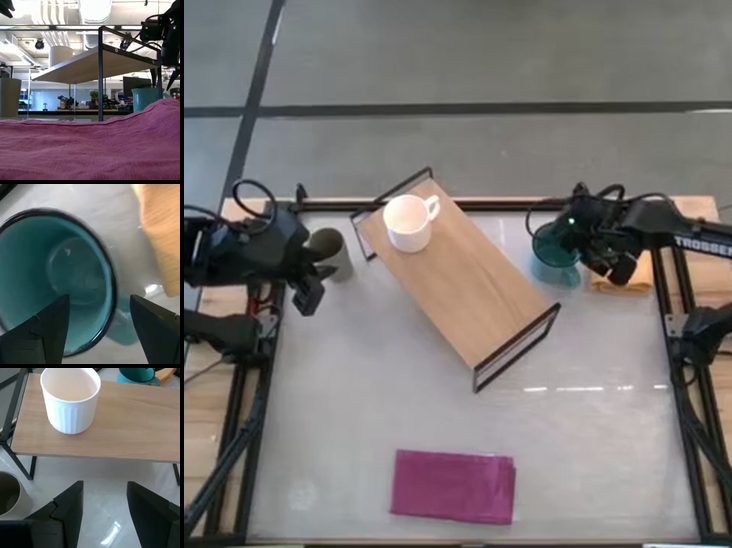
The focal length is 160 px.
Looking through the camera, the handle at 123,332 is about 211 millimetres away.
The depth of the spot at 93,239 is 108 millimetres.
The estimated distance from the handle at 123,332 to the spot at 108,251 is 106 millimetres.
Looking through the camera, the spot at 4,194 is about 228 millimetres away.
